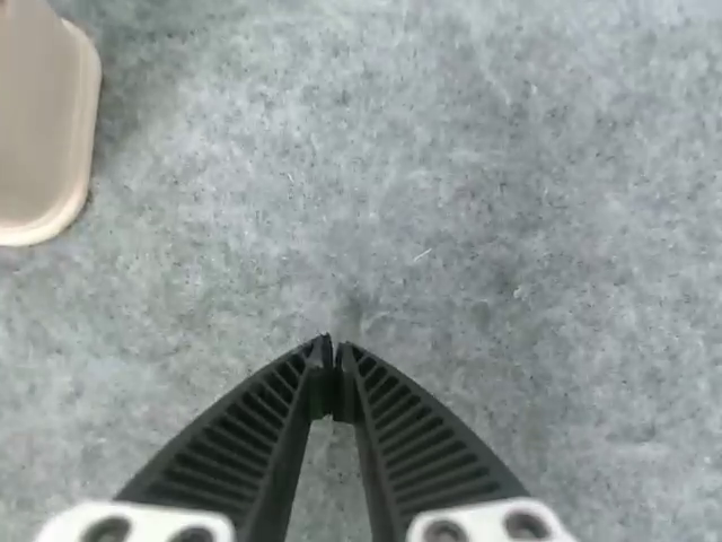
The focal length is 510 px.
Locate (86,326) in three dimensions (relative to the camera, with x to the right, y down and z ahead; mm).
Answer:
(-82, 16, 147)

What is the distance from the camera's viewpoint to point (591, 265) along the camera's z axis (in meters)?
0.17

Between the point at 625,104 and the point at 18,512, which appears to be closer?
the point at 18,512

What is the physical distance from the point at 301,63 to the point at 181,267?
0.08 m

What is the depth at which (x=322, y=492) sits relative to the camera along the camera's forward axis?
0.466 ft

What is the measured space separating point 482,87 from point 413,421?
119 mm

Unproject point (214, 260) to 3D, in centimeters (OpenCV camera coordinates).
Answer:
(-4.8, -0.3, 15.4)

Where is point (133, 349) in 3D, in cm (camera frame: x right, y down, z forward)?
(-6.9, 2.2, 14.7)

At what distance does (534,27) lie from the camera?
177 millimetres

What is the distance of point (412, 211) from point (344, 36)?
0.06 metres

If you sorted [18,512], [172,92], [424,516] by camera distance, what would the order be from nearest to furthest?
1. [424,516]
2. [18,512]
3. [172,92]

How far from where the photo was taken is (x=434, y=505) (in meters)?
0.08

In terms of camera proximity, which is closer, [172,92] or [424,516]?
[424,516]

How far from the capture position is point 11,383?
142mm

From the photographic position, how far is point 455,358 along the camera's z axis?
15.5 centimetres

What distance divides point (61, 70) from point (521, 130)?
0.14 m

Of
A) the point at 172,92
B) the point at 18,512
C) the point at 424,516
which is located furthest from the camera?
the point at 172,92

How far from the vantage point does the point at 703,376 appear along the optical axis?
0.16 meters

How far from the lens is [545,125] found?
172 mm

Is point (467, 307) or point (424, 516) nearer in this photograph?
point (424, 516)

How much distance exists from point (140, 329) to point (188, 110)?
0.07 m

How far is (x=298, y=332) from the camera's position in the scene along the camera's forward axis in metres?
0.15

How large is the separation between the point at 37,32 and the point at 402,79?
10.4 cm
